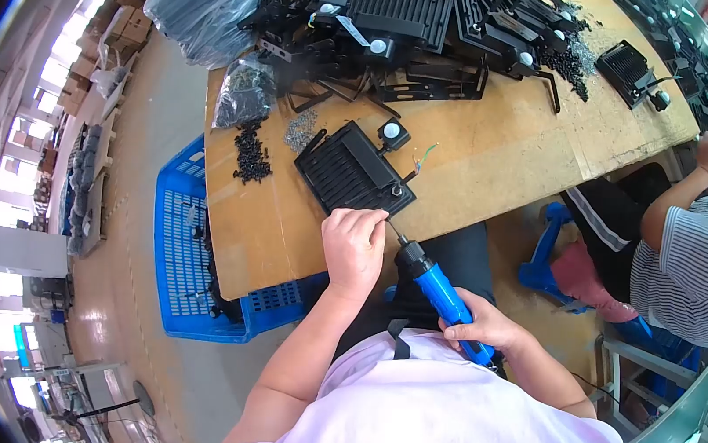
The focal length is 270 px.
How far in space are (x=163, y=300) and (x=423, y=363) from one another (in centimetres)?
80.7

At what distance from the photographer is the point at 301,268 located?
45.8 cm

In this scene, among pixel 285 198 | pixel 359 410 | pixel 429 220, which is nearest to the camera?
pixel 359 410

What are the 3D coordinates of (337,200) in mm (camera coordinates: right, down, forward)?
(-26, -33, 430)

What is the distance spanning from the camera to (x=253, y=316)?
56.8 centimetres

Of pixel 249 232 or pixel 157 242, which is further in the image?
pixel 157 242

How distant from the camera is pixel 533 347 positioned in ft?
0.97

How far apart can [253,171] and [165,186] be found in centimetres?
60.1

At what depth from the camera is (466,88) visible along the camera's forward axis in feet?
1.33

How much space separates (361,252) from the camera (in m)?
0.34

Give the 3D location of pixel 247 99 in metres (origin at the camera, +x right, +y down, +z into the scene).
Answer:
(-0.231, -0.259, 0.506)

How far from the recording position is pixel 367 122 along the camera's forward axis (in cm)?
45.9

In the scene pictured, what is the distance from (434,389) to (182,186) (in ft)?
3.45

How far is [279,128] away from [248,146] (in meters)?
0.08

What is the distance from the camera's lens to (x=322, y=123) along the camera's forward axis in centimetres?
48.4

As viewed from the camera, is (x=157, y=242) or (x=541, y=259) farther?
(x=541, y=259)

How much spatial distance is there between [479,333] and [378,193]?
0.827 feet

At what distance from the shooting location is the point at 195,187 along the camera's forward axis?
960 mm

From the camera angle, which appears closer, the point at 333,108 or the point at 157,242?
the point at 333,108

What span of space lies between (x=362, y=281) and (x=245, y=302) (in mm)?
341

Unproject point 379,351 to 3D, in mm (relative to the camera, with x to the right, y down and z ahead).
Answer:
(37, 196, 377)

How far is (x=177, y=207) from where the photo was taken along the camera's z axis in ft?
2.86

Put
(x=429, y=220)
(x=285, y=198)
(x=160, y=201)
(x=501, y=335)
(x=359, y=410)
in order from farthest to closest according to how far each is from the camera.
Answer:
1. (x=160, y=201)
2. (x=285, y=198)
3. (x=429, y=220)
4. (x=501, y=335)
5. (x=359, y=410)
